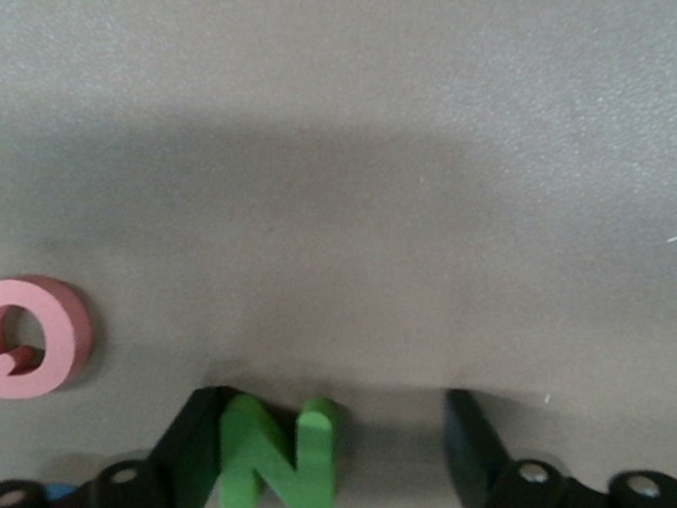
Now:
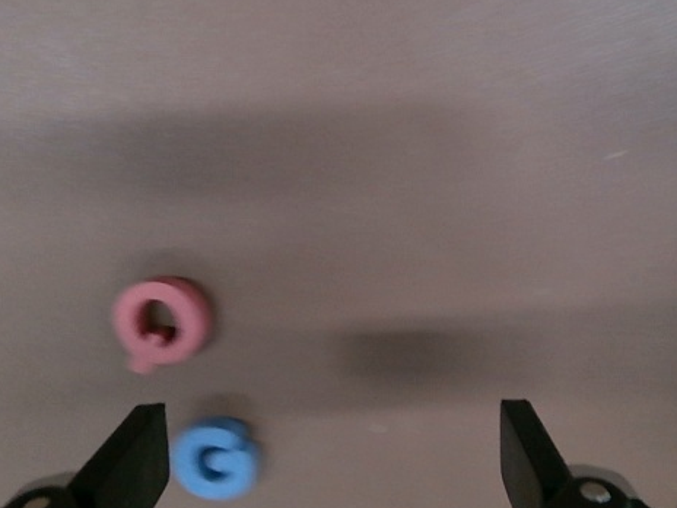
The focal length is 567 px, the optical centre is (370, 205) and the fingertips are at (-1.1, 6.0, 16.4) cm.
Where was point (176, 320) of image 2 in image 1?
[43, 339]
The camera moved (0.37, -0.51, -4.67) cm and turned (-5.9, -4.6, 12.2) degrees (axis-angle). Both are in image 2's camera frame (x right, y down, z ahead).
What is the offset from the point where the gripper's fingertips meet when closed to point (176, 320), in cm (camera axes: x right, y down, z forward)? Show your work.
Same point in image 1: (43, 339)
Lens distortion: small
With the camera's turn undone = (43, 339) rotated by (5.9, 4.6, -12.2) degrees = (135, 332)
Disparity in x = 135 − 176 = -41 px
Pixels from centre = 135 − 370 = -235 px
Depth = (focal length × move right − pixels from centre × move ahead) ÷ disparity = (567 × 0.37 − (-235) × (-4.67)) ÷ (-41) = (209.79 − 1097.45) ÷ (-41) = -887.66 ÷ (-41) = 21.7 cm
Right of the camera = (x − centre x) × depth ÷ focal length = (176 − 370) × 21.7 ÷ 567 = -7.4 cm
Down from the camera = (y − centre y) × depth ÷ focal length = (320 − 205) × 21.7 ÷ 567 = 4.4 cm
From the fingertips = (right, down, depth) − fingertips = (-7.4, 4.4, 21.7) − (-1.1, 6.0, 16.4) = (-6.3, -1.6, 5.3) cm
Would closing now pinch that exact spot? no
